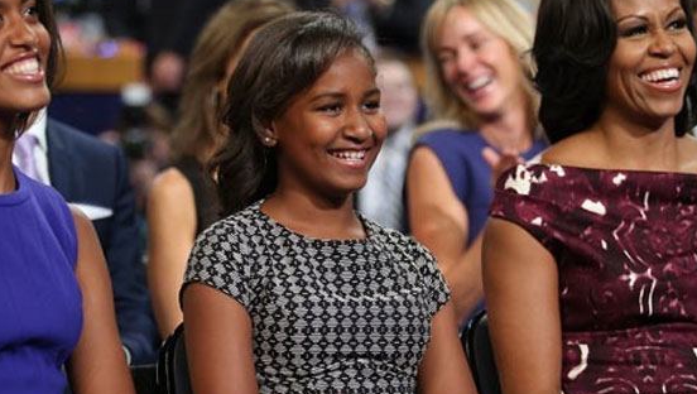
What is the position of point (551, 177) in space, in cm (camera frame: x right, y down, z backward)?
(40, -4, -737)

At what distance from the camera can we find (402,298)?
273 inches

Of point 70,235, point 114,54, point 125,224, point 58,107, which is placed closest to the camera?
point 70,235

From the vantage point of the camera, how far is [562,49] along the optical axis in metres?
7.52

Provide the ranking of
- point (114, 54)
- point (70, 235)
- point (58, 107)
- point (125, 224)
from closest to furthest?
point (70, 235) < point (125, 224) < point (58, 107) < point (114, 54)

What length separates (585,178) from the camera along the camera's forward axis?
7.37m

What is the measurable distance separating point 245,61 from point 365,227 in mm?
399

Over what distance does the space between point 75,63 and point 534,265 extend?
977cm

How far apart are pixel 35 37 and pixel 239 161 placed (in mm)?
1019

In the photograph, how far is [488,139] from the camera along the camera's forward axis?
985 centimetres

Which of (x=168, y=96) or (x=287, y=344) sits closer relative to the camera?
(x=287, y=344)

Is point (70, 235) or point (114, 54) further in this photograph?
point (114, 54)

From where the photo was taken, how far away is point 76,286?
649 centimetres

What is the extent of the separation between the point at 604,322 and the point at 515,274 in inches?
7.9

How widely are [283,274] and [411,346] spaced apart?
0.29 metres

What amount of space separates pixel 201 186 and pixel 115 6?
9.16 meters

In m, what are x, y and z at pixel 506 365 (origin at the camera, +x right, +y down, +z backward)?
(0.30, 0.32, -7.13)

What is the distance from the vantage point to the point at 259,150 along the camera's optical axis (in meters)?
7.33

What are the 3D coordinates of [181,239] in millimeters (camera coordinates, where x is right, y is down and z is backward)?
(-405, 102, -9107)

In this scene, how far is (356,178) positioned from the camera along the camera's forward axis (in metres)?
7.07

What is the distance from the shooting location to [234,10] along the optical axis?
9.30 m

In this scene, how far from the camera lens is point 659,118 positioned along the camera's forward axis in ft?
24.6
